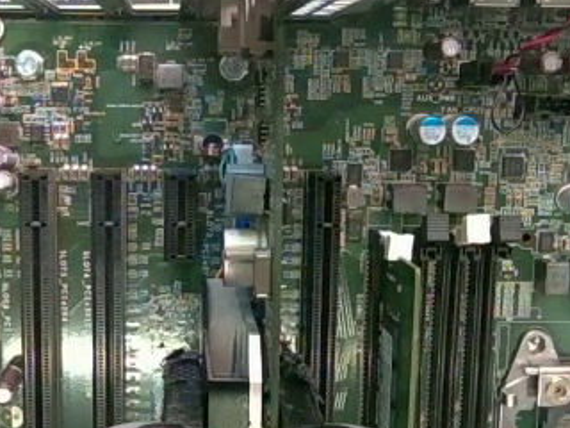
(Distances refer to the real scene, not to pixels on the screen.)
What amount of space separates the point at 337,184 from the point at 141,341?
74 mm

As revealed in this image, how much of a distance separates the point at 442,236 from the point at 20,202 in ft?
0.386

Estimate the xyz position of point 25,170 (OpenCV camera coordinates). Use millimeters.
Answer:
(-73, -12, 191)

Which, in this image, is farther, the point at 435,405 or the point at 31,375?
the point at 435,405

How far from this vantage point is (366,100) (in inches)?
8.12

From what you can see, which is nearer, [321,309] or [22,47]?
[22,47]

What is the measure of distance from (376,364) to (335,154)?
0.063 metres

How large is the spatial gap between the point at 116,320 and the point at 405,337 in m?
0.082

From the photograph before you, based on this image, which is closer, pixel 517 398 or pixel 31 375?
pixel 31 375

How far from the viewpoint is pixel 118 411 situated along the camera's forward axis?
0.210m

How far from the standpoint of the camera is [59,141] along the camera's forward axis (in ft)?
0.638

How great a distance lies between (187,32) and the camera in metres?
0.195

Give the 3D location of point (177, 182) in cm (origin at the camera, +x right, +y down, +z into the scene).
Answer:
(-3.1, -0.9, 19.9)

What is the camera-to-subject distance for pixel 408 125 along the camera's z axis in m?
0.209

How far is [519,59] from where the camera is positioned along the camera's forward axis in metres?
0.207

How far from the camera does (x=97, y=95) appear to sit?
19.4 centimetres

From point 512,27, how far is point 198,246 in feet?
0.360

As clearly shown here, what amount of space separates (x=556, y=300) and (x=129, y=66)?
0.477 feet

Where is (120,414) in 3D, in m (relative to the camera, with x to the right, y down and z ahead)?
(-0.049, 0.060, 0.210)

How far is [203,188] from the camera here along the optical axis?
202mm

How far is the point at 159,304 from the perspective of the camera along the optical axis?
20.7 centimetres
